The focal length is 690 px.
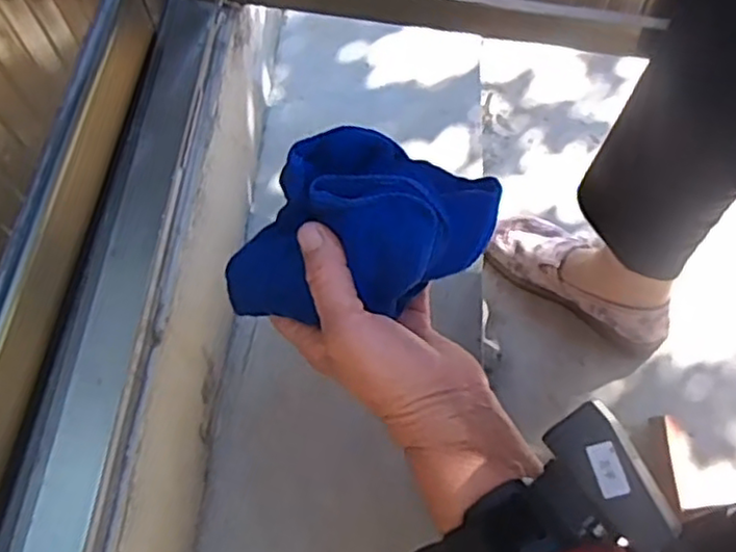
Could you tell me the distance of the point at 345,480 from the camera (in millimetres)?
650

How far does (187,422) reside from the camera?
1.947 feet

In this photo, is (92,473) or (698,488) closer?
(92,473)

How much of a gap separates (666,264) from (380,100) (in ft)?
1.230

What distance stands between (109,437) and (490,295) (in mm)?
514

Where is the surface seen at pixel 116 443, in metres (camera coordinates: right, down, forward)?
(-0.185, 0.123, 0.513)

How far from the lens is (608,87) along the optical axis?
3.301 ft

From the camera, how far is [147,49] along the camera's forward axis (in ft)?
2.143

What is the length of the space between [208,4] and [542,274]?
0.478 m

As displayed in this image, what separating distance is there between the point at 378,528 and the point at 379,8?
0.488 m

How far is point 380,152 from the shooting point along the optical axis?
0.387 m

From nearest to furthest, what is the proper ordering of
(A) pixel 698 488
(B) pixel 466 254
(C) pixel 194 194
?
1. (B) pixel 466 254
2. (C) pixel 194 194
3. (A) pixel 698 488

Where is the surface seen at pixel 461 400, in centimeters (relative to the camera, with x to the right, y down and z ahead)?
(4.6, 6.2, 34.2)

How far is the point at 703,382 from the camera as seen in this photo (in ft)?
2.676

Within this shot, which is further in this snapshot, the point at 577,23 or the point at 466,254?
the point at 577,23

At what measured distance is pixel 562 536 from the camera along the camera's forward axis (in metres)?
0.309

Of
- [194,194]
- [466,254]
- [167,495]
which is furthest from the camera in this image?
[194,194]

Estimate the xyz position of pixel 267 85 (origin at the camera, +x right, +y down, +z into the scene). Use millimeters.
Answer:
(-123, -233, 849)

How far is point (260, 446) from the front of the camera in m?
0.665

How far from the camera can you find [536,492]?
32.1 centimetres

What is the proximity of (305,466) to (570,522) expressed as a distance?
380 mm

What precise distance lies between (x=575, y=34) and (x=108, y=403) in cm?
51.2
